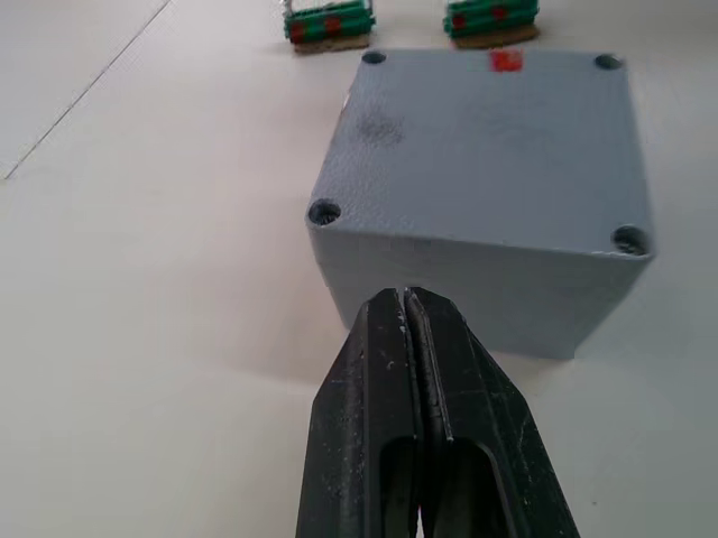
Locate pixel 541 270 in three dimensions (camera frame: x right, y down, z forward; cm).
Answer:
(4.0, 0.1, 9.7)

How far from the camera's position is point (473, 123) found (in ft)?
0.372

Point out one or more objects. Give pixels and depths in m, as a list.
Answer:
- lid [493, 133]: 0.110 m

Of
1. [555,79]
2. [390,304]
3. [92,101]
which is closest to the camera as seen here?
[390,304]

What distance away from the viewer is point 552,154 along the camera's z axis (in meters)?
0.105

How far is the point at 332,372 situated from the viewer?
71mm

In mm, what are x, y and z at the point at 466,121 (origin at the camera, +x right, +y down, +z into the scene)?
(28, -37, 114)

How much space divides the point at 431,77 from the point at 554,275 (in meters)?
0.067

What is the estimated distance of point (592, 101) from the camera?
11.3 centimetres

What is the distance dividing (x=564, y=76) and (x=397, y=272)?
7.2 cm

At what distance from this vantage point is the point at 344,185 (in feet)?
0.347

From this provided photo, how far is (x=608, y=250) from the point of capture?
0.291 feet

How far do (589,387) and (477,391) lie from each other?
8.7 centimetres

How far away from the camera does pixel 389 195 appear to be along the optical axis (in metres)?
0.103

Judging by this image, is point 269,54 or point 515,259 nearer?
point 515,259

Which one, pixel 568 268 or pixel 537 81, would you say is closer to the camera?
pixel 568 268

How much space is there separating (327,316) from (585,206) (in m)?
0.087

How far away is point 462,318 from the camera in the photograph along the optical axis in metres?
0.080
